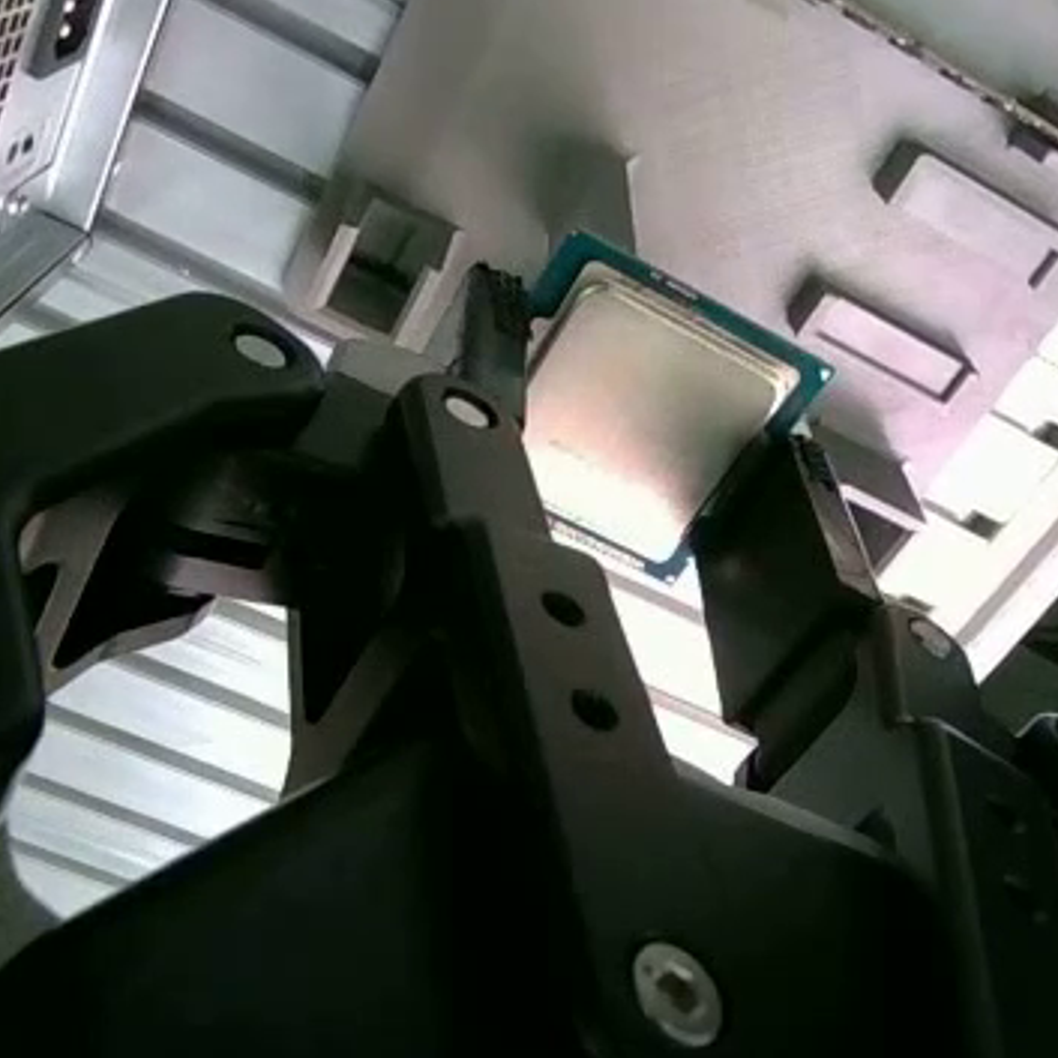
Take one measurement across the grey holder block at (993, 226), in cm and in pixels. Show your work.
Real span ≈ 5.9 cm
Opposite edges: (886, 164), (1054, 262)
Apparent span = √((1054 − 886)² + (262 − 164)²) = 194 px
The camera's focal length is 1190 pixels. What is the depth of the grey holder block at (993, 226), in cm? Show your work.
Depth = focal length × real span / apparent span = 1190 × 5.9 / 194 = 36.2 cm
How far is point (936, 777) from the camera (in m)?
0.095
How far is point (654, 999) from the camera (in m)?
0.064
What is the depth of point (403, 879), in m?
0.071
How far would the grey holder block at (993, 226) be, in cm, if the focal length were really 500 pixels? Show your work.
Depth = focal length × real span / apparent span = 500 × 5.9 / 194 = 15.2 cm
